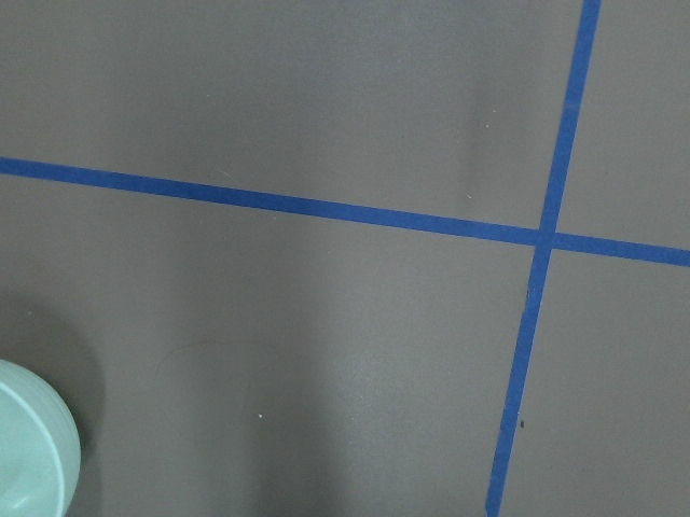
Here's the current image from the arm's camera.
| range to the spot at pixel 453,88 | 29 cm |
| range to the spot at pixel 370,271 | 31 cm |
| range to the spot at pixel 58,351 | 32 cm |
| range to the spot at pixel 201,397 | 32 cm |
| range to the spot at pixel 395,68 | 29 cm |
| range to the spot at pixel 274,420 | 32 cm |
